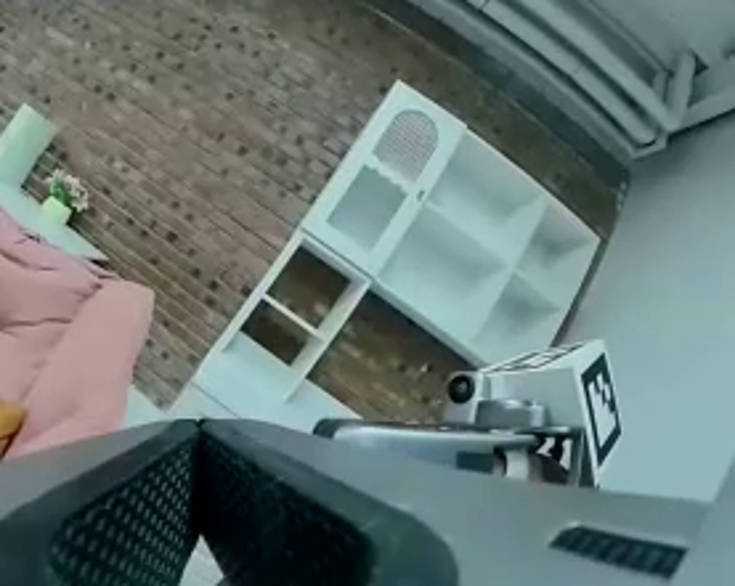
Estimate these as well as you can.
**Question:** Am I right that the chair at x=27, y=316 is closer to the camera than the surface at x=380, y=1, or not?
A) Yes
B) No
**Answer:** A

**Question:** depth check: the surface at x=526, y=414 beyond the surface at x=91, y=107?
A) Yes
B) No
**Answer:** B

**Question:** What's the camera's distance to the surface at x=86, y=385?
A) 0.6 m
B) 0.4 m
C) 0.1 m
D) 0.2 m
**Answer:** A

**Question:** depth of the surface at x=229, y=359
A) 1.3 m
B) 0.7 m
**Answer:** A

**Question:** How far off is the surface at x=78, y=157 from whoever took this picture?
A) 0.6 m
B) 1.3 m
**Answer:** B

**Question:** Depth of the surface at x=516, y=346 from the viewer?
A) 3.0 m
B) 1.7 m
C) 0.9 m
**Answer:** B

